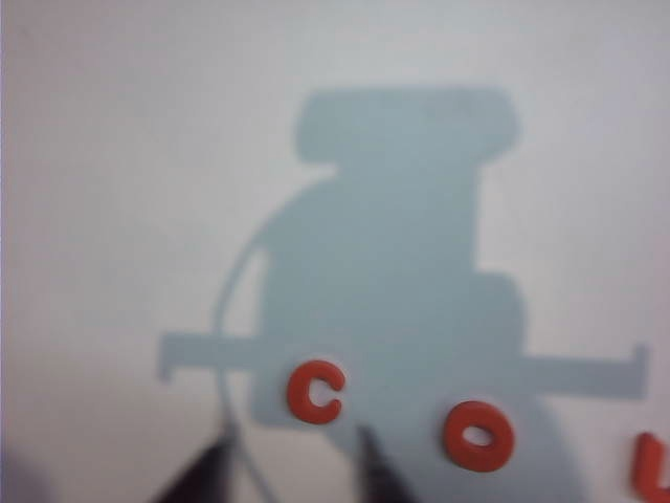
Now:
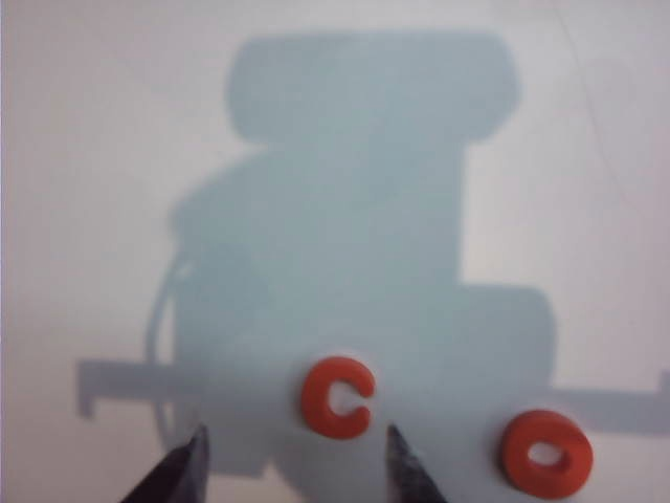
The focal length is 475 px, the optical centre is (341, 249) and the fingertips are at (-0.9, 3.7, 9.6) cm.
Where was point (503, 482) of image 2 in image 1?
[445, 459]
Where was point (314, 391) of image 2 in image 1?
[297, 387]
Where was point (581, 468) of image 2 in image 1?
[505, 447]
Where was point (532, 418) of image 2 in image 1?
[467, 408]
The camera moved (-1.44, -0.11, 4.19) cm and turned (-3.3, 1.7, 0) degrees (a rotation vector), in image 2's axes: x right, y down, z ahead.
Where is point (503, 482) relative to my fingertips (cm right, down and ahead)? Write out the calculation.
Same point in image 1: (445, 459)
Lens distortion: small
Without the rotation = (445, 459) rotated by (3.3, -1.7, 0) degrees = (428, 426)
Disparity in x = 428 − 503 = -75 px
Pixels from centre = 428 − 341 = 87 px
Depth = (focal length × move right − pixels from centre × move ahead) / disparity = (475 × (-1.44) − 87 × 4.19) / (-75) = (-684 − 364.53) / (-75) = -1048.53 / (-75) = 14.0 cm
Right of the camera = (x − centre x) × depth / focal length = (503 − 341) × 14.0 / 475 = 4.8 cm
Down from the camera = (y − centre y) × depth / focal length = (482 − 249) × 14.0 / 475 = 6.9 cm
Offset = (right, down, depth) − fingertips = (4.8, 6.9, 14.0) − (-0.9, 3.7, 9.6) = (5.7, 3.2, 4.4) cm
Between the fingers? no
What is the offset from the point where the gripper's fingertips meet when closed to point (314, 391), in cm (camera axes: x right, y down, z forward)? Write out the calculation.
Same point in image 1: (297, 387)
Lens distortion: small
Without the rotation = (297, 387) rotated by (3.3, -1.7, 0) degrees = (284, 358)
Disparity in y = 358 − 391 = -33 px
Pixels from centre = 358 − 249 = 109 px
Depth = (focal length × move down − pixels from centre × move ahead) / disparity = (475 × (-0.11) − 109 × 4.19) / (-33) = (-52.25 − 456.71) / (-33) = -508.96 / (-33) = 15.4 cm
Right of the camera = (x − centre x) × depth / focal length = (314 − 341) × 15.4 / 475 = -0.9 cm
Down from the camera = (y − centre y) × depth / focal length = (391 − 249) × 15.4 / 475 = 4.6 cm
Offset = (right, down, depth) − fingertips = (-0.9, 4.6, 15.4) − (-0.9, 3.7, 9.6) = (0.0, 0.9, 5.8) cm
Between the fingers? no
